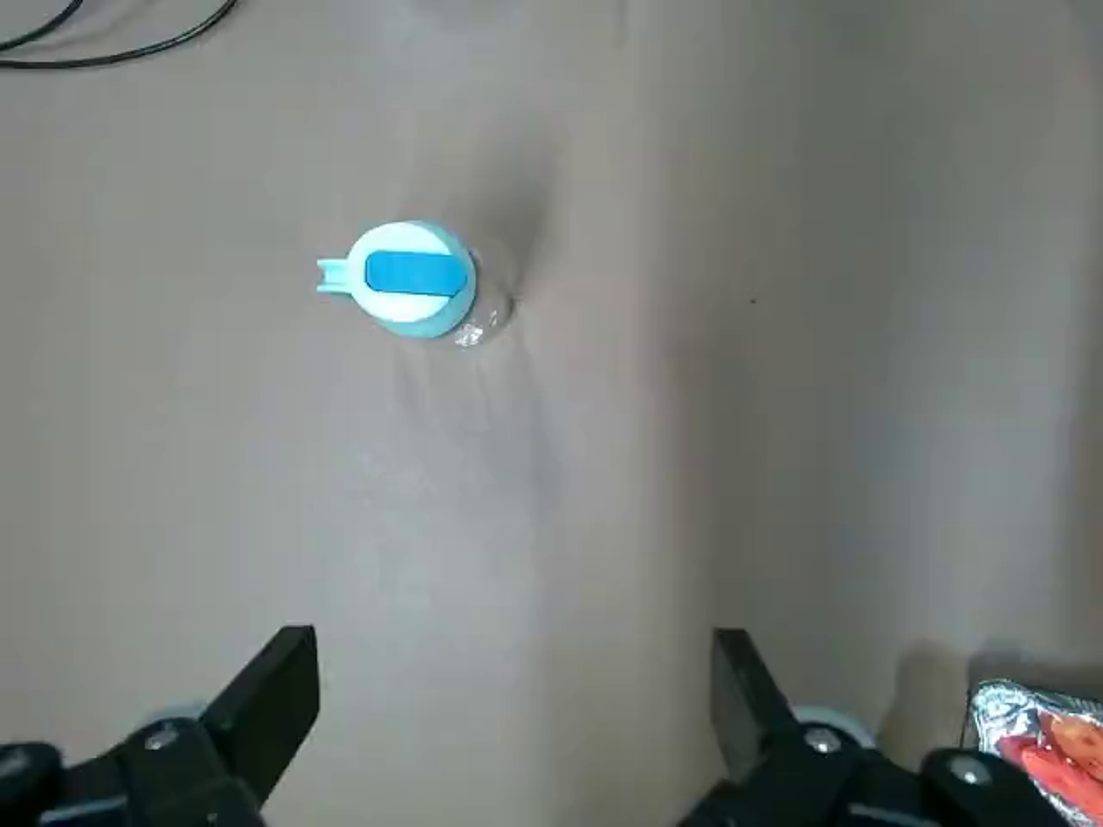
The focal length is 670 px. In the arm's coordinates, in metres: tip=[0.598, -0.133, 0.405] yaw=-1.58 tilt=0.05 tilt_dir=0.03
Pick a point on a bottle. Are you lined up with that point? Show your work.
Bottle: at (426, 285)
Going straight down, the gripper lands at: (553, 444)
Offset right in the image ≈ -0.064 m
Offset up in the image ≈ 0.107 m
Image right, in the arm's axes = (cos(yaw), sin(yaw)) = (cos(-1.58), sin(-1.58)) = (-0.009, -1.000)
Image up, in the arm's axes = (-sin(yaw), cos(yaw)) = (1.000, -0.009)
Move = offset right · image right + offset up · image up = -0.064 · (-0.009, -1.000) + 0.107 · (1.000, -0.009) = (0.108, 0.063) m
New position = tip + move = (0.598, -0.133) + (0.108, 0.063) = (0.706, -0.070) m
Distance to move = √(0.108² + 0.063²) = 0.125 m
Lined up (within 0.02 m)? 0.125 ≥ 0.02, so no
